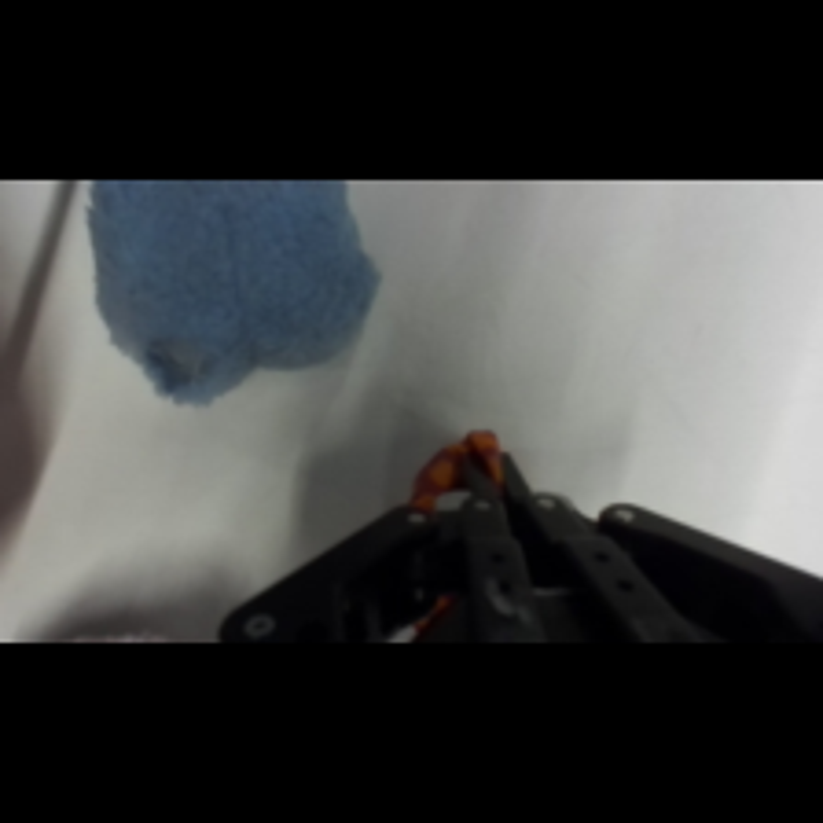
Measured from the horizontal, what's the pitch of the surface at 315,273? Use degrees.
17
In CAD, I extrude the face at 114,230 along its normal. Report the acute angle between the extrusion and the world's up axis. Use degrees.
32
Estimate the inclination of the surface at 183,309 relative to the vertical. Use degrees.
82
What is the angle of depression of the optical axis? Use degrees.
76
